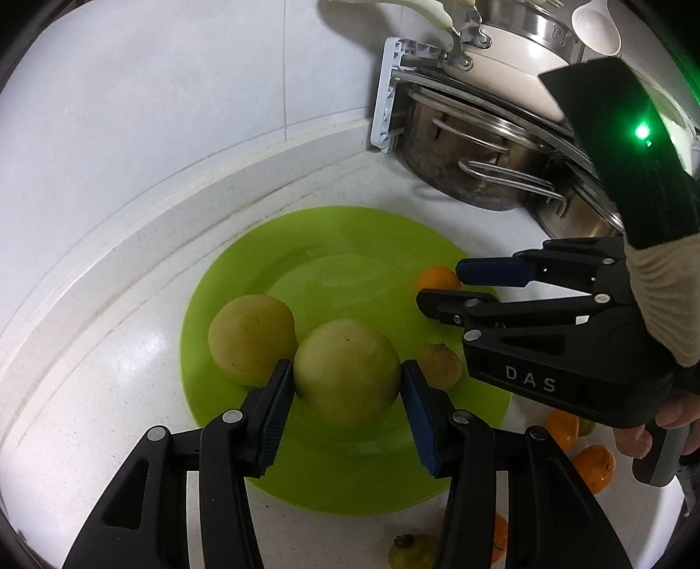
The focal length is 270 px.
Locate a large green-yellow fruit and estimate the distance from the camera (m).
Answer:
[347,372], 0.098 m

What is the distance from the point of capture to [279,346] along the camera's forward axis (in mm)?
126

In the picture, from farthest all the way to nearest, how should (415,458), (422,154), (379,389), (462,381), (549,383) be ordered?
(422,154) > (462,381) > (415,458) > (379,389) > (549,383)

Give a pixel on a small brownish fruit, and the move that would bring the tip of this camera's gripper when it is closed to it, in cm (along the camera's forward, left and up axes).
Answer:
[442, 365], offset (1.3, -5.5, -0.5)

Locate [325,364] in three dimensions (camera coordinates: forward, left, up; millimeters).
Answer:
(100, 8, -26)

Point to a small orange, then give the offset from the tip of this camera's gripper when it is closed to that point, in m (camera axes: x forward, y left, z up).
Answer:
(437, 278), offset (0.041, -0.060, 0.047)

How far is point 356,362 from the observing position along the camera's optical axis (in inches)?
3.91

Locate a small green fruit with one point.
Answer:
(409, 551)

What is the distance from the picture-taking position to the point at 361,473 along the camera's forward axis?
118 mm

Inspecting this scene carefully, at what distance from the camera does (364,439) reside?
0.136 metres

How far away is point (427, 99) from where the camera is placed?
214 millimetres

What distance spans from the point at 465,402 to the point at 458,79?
12.61 inches

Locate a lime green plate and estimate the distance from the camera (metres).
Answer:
(306, 472), 0.115 metres

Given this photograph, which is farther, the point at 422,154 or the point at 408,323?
the point at 422,154

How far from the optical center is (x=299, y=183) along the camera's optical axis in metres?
0.279

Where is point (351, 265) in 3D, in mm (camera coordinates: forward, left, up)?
(208, -4, 24)

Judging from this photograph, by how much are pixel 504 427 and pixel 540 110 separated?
303 millimetres

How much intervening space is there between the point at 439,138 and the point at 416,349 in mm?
225

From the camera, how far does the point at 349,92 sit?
0.857 ft

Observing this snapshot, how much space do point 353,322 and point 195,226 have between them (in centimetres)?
19.1

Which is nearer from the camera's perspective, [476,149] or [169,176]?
[169,176]

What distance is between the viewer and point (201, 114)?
0.525 feet
